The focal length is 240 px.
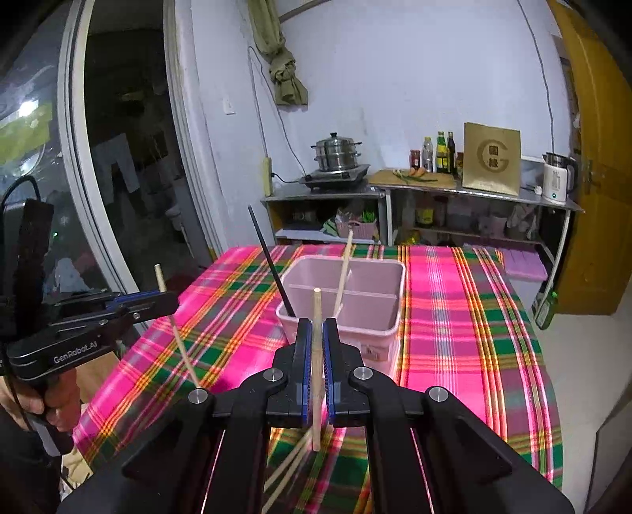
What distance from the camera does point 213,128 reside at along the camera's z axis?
1024 mm

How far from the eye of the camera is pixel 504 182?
2.646 ft

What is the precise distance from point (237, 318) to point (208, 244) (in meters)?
1.127

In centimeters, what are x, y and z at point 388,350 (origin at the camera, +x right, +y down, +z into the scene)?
(8.3, 9.6, 25.2)

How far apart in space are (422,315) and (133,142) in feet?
10.145

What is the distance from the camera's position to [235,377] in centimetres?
33.5

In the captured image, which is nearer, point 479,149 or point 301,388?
point 301,388

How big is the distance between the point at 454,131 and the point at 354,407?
1588mm

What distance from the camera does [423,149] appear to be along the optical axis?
4.133ft

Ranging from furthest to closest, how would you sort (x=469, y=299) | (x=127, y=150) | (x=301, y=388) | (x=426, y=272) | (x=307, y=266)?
(x=127, y=150), (x=426, y=272), (x=469, y=299), (x=307, y=266), (x=301, y=388)

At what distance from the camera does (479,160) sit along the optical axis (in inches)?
32.49

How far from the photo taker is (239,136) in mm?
1171

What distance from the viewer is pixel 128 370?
0.350 meters

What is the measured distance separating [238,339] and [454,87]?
163.1cm

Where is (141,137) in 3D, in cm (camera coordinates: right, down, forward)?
(-200.1, -148.0, 199.0)

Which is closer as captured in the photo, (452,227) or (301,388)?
(301,388)

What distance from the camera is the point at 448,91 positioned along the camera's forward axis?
1.000m
